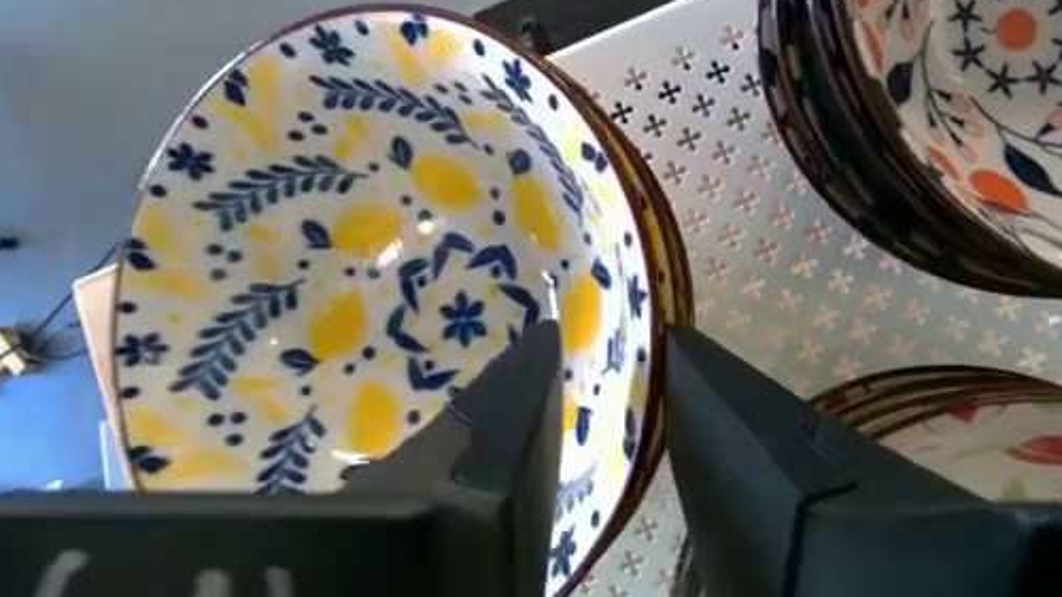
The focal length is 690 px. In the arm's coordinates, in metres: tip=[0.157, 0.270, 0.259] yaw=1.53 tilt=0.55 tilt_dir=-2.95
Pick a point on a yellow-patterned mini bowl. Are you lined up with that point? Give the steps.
Yellow-patterned mini bowl: pixel (389, 213)
Where the gripper would land: (643, 362)
Gap right in the picture ≈ -0.061 m
Gap up in the picture ≈ 0.037 m
Picture right, in the arm's axes = (cos(yaw), sin(yaw)) = (cos(1.53), sin(1.53)) = (0.041, 0.999)
Picture up, in the arm's axes = (-sin(yaw), cos(yaw)) = (-0.999, 0.041)
Move = gap right × picture right + gap up × picture up = -0.061 × (0.041, 0.999) + 0.037 × (-0.999, 0.041) = (-0.039, -0.059) m
Target = tip + move = (0.157, 0.270) + (-0.039, -0.059) = (0.118, 0.211) m
Length of the move = √((-0.039)² + (-0.059)²) = 0.071 m
Lined up (within 0.02 m)? 0.071 ≥ 0.02, so no
